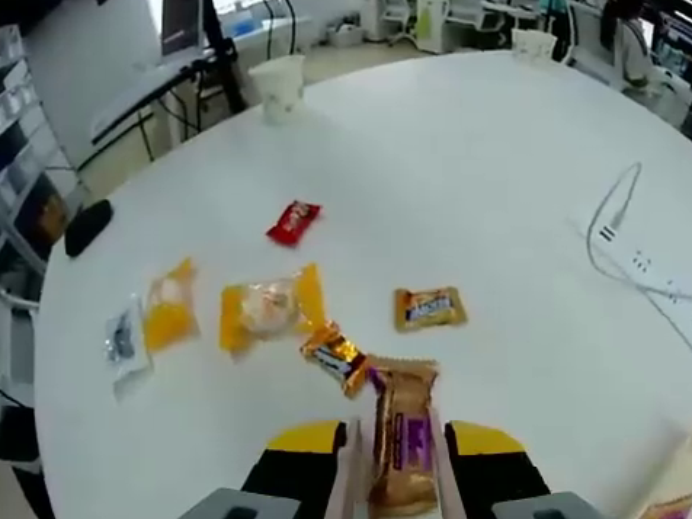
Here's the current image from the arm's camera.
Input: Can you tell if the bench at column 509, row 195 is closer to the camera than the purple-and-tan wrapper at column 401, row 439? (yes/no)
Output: no
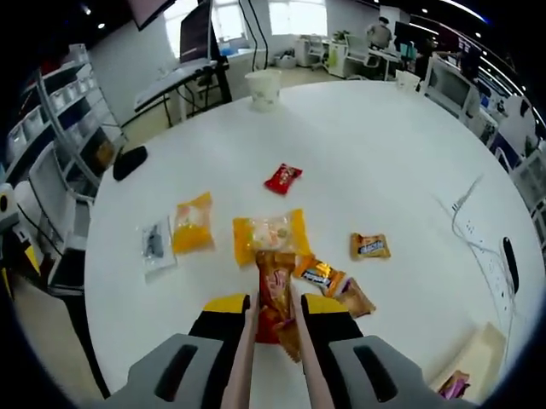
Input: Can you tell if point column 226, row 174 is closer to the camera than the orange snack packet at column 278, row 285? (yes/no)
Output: no
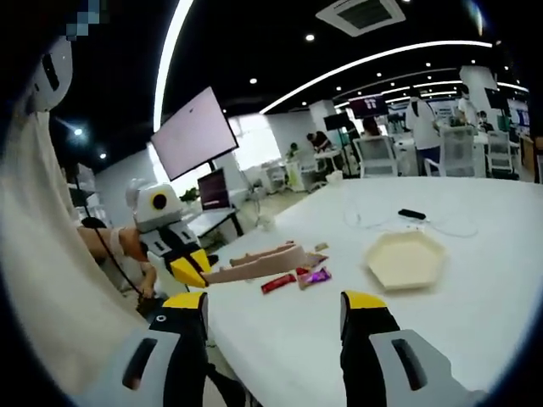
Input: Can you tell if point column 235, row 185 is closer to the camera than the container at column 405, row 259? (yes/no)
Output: no
